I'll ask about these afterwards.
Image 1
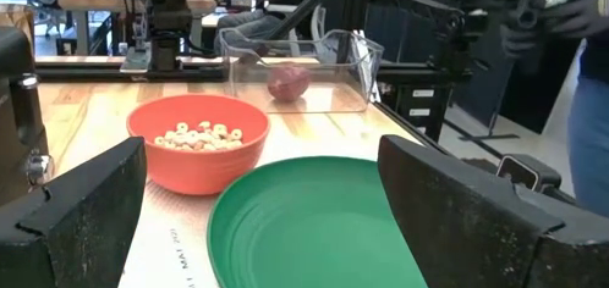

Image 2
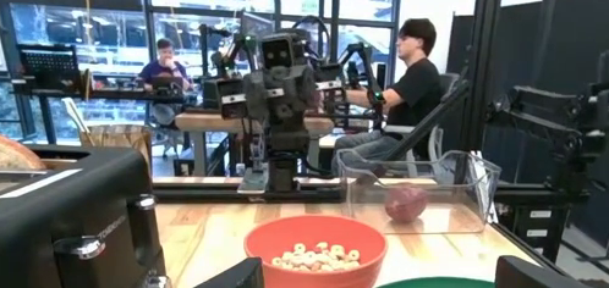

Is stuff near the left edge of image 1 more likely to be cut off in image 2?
No
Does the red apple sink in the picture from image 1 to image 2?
Yes
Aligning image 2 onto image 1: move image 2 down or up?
Up
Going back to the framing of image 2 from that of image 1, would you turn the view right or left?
Left
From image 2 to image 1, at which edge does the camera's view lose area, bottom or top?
Top
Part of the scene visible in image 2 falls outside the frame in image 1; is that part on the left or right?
Left
